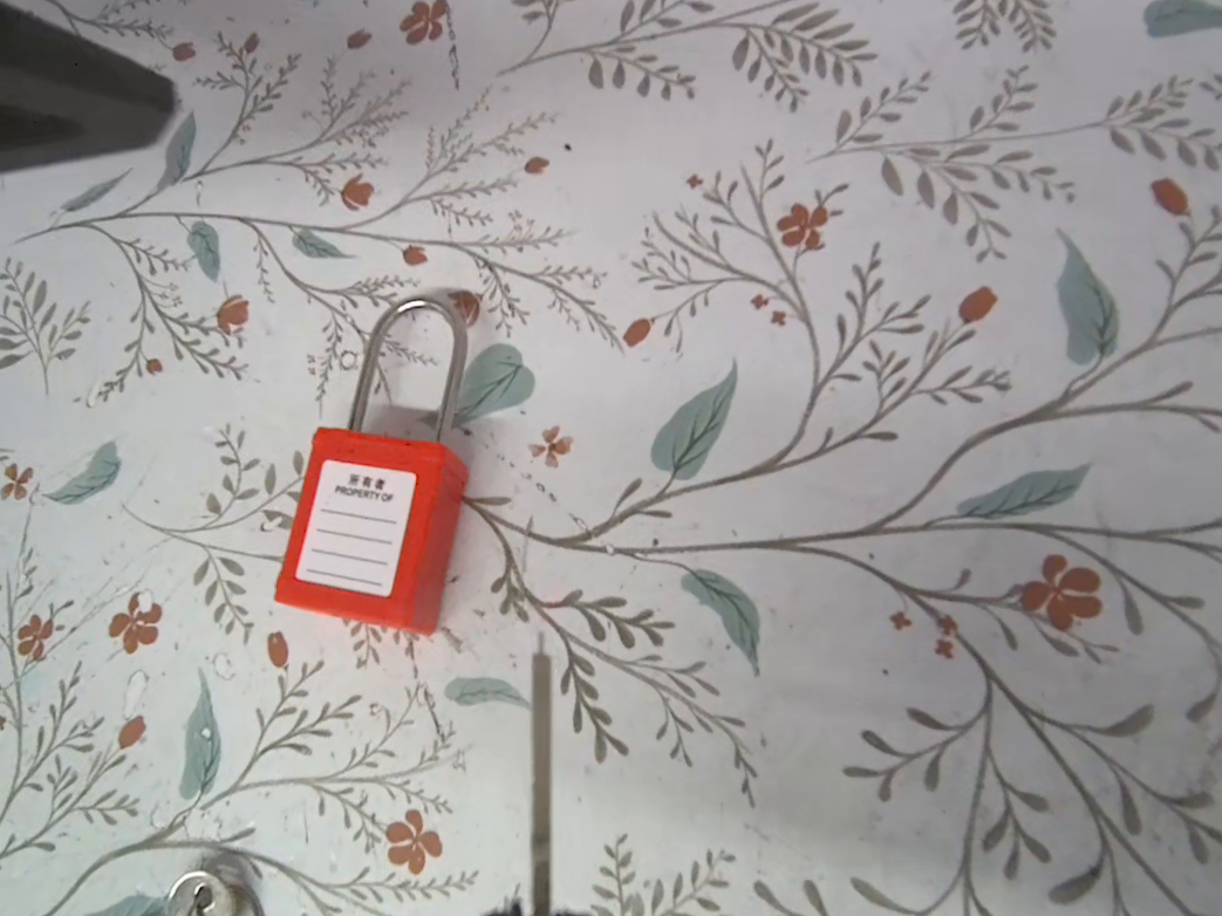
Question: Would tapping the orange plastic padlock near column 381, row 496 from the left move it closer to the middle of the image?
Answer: Yes.

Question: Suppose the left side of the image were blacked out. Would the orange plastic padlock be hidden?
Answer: Yes.

